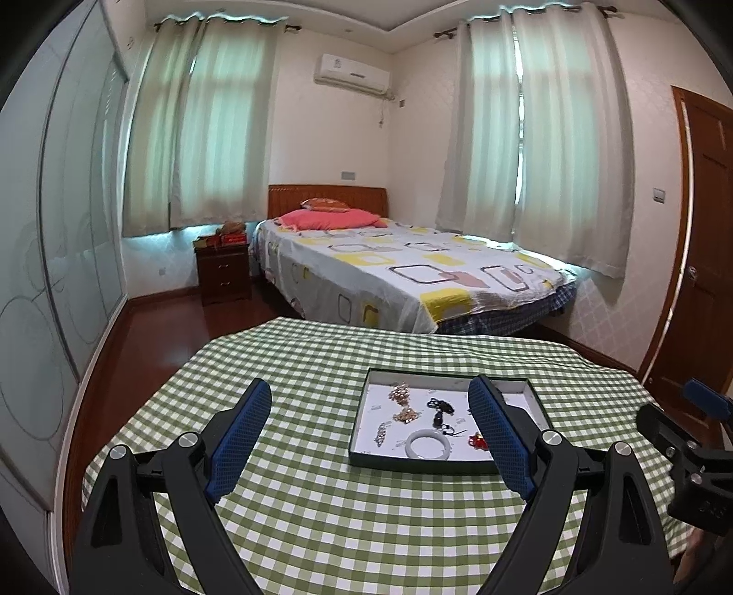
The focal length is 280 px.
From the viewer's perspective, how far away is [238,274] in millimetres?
2112

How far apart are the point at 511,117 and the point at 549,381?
201.3cm

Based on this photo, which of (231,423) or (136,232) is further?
(136,232)

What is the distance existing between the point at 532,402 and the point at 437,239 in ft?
5.635

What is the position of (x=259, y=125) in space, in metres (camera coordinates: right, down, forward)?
(-0.983, -1.612, 1.977)

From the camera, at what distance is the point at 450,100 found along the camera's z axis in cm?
204.5

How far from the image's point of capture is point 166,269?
2.018 meters

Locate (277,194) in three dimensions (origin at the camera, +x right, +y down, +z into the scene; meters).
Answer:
(-0.858, -1.040, 2.374)

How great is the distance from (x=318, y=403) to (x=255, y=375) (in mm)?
156

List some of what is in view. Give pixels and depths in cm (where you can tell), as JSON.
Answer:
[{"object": "bangle", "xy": [429, 446]}, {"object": "tray", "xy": [412, 465], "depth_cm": 33.3}]

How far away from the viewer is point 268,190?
225.0 cm

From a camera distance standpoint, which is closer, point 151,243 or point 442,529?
point 442,529

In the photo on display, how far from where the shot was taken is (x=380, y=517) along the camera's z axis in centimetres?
27.5

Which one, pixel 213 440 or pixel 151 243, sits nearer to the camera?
pixel 213 440

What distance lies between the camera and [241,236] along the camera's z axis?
2.071 meters

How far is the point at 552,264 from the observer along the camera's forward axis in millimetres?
1664

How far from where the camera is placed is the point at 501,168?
1.757 metres

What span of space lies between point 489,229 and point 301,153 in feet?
6.246
